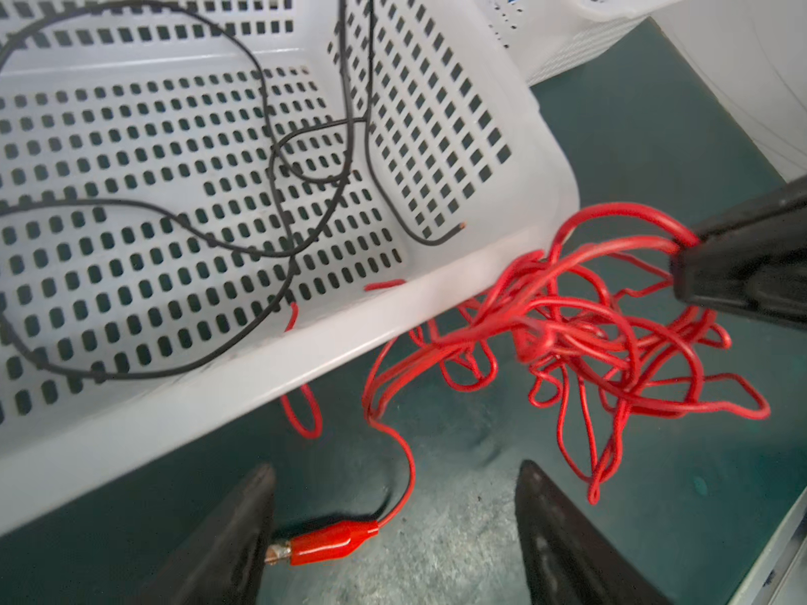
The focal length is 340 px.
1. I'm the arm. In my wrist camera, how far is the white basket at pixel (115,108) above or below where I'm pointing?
Go 8.9cm up.
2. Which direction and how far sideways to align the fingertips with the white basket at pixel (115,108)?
About 16.7cm to the left.
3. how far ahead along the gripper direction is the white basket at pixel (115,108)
17.3cm ahead.
